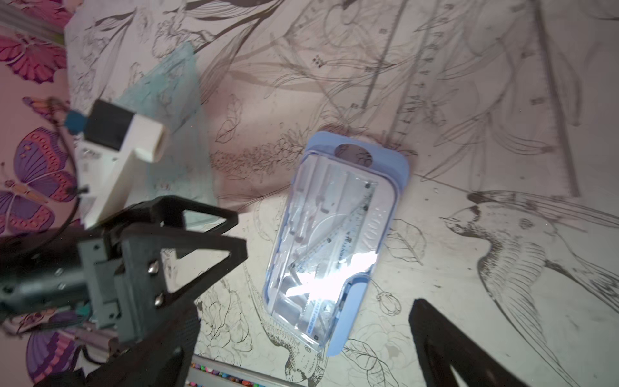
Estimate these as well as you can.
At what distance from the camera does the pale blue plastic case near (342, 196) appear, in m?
About 0.214 metres
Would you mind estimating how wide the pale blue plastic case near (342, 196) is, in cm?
About 10.4 centimetres
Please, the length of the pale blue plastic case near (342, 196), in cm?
About 20.2 centimetres
